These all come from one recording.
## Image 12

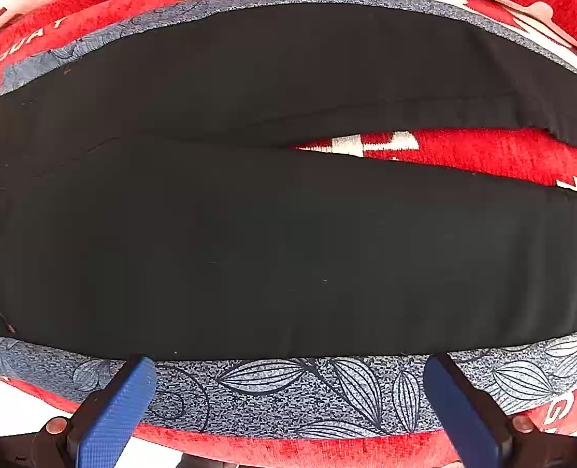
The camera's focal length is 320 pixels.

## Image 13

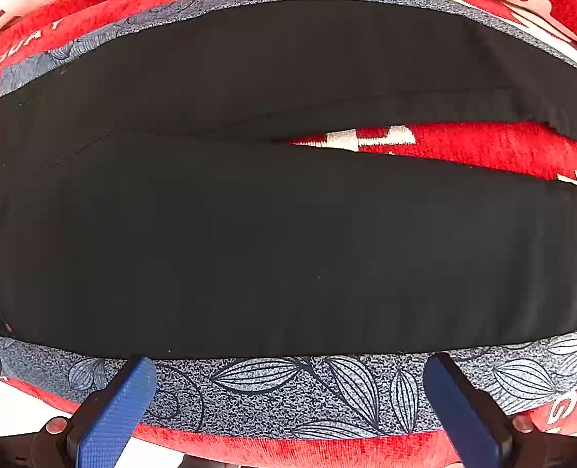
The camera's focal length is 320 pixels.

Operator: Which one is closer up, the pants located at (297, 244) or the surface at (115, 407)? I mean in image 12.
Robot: The surface at (115, 407).
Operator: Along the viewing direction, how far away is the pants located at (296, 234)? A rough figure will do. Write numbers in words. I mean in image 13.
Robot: One hundred seventy-six millimetres.
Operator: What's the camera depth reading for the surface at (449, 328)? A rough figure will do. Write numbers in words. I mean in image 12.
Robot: One hundred seventy millimetres.
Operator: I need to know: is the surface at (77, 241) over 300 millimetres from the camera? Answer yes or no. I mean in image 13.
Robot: No.
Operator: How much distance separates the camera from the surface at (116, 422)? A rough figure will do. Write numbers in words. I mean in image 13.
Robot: Seventy-two millimetres.
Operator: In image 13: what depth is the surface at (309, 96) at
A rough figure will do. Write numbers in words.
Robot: Two hundred one millimetres.
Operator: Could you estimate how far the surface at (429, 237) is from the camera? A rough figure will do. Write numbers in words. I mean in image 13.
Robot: One hundred seventy-three millimetres.
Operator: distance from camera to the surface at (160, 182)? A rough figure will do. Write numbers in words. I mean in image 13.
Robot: One hundred seventy-seven millimetres.
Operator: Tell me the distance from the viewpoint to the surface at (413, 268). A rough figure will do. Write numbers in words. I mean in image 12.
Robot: One hundred seventy-six millimetres.
